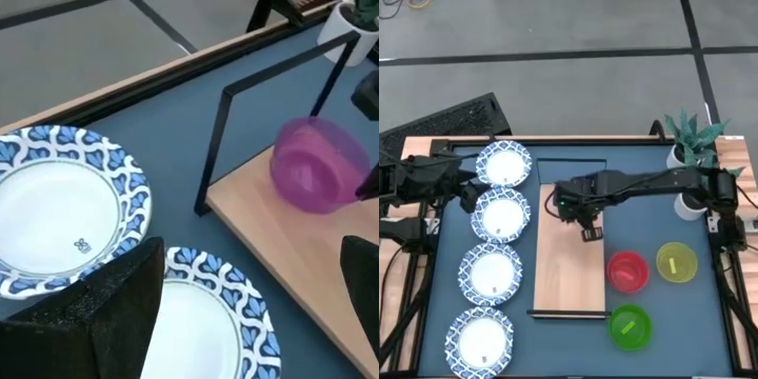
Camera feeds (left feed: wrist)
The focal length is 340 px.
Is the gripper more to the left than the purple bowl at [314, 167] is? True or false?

True

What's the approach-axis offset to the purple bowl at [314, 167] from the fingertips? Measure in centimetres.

27.3 cm

